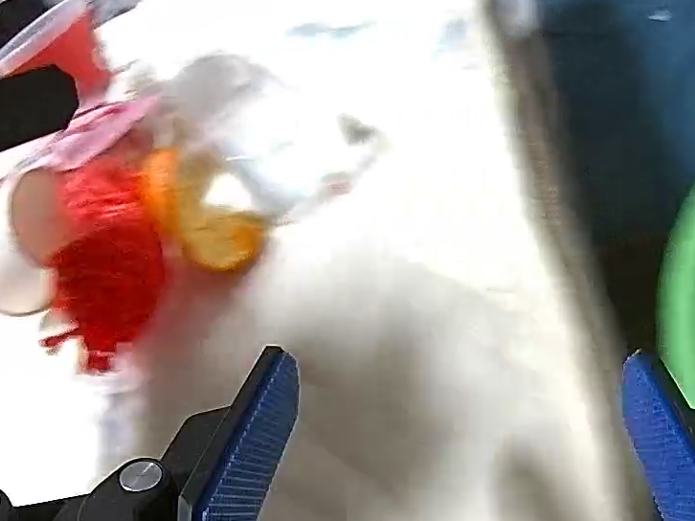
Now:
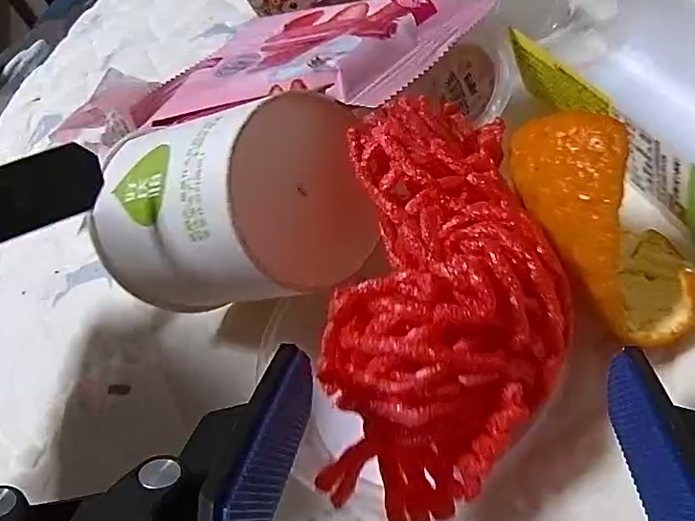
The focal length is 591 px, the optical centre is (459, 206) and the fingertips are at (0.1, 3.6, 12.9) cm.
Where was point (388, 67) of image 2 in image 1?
[90, 145]
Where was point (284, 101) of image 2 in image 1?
[34, 173]
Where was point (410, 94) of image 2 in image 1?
[100, 158]
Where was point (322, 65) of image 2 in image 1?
[57, 152]
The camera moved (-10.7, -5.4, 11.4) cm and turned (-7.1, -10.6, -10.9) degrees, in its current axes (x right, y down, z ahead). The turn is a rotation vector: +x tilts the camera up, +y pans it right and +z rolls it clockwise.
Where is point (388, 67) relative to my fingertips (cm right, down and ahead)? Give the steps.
Match in image 1: (90, 145)
Lens distortion: too large to triangulate
Depth by eye ≈ 16.7 cm
Right of the camera = (x − centre x) × depth ÷ focal length = (388 − 459) × 16.7 ÷ 591 = -2.0 cm
Down from the camera = (y − centre y) × depth ÷ focal length = (67 − 206) × 16.7 ÷ 591 = -3.9 cm
Offset = (right, down, depth) − fingertips = (-2.0, -3.9, 16.7) − (0.1, 3.6, 12.9) = (-2.1, -7.5, 3.8) cm
Would closing now pinch that exact spot? no
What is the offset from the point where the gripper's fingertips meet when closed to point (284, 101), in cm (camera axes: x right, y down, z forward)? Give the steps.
Match in image 1: (34, 173)
Lens distortion: too large to triangulate
Depth by eye ≈ 14.5 cm
Right of the camera ≈ -4.5 cm
Down from the camera ≈ -2.7 cm
Offset = (right, down, depth) − fingertips = (-4.5, -2.7, 14.5) − (0.1, 3.6, 12.9) = (-4.6, -6.3, 1.6) cm
Would closing now pinch that exact spot? no
